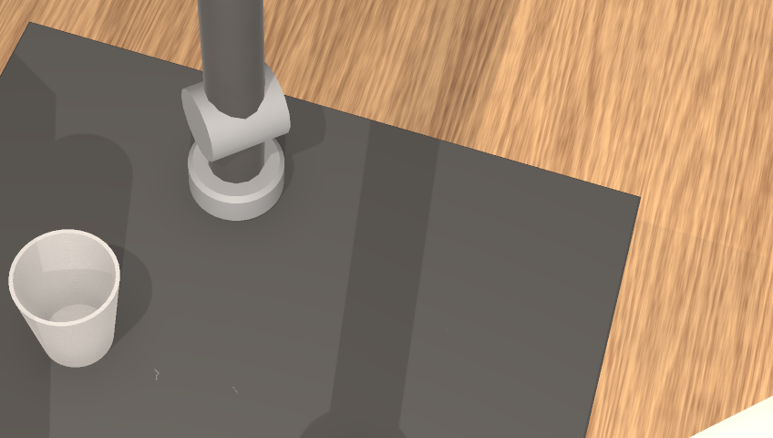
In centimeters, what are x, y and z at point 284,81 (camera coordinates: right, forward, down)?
(-15.8, 225.4, -21.3)

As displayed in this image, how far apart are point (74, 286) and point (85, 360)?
0.190ft

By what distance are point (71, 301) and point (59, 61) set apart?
23.5cm

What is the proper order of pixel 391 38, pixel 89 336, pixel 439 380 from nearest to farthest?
pixel 89 336, pixel 439 380, pixel 391 38

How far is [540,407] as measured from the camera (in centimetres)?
111.0

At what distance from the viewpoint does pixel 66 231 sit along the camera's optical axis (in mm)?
1046

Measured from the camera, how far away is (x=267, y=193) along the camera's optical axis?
1150 mm

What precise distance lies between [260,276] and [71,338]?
173 mm

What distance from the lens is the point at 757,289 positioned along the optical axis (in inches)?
84.05

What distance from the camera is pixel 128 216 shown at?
3.820 ft

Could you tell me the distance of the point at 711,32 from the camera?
237.4 cm

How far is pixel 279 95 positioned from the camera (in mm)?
1081

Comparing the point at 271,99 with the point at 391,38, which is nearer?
the point at 271,99

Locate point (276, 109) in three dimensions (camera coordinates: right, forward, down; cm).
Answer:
(-8.2, 108.3, -8.1)

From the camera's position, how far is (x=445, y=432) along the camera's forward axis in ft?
3.586

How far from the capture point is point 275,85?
42.58 inches

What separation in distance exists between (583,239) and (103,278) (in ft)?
1.280

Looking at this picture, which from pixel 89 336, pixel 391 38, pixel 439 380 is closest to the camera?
pixel 89 336

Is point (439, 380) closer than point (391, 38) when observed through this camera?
Yes

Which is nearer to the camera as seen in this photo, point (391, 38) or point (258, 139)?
point (258, 139)

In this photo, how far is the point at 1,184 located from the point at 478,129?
1.166 m

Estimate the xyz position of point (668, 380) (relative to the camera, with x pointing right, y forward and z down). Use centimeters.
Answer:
(39.9, 204.7, 22.9)

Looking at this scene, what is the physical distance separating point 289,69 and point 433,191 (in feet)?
3.617
